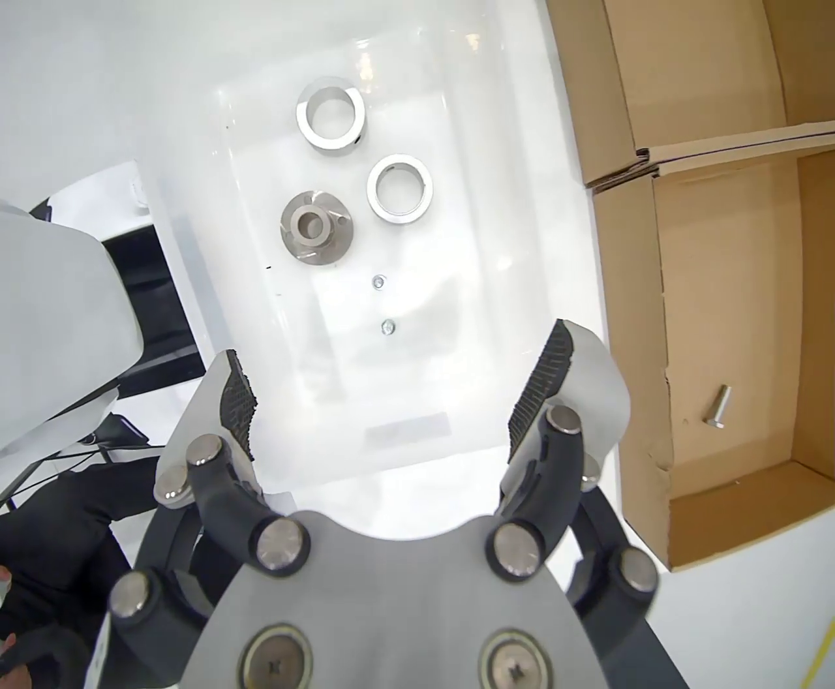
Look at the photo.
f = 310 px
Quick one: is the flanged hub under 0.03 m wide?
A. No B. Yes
A. No
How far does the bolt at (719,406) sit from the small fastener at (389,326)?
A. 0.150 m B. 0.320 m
B. 0.320 m
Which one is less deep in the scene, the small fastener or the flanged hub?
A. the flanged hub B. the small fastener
A. the flanged hub
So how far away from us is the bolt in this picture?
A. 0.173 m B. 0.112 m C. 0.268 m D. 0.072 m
C. 0.268 m
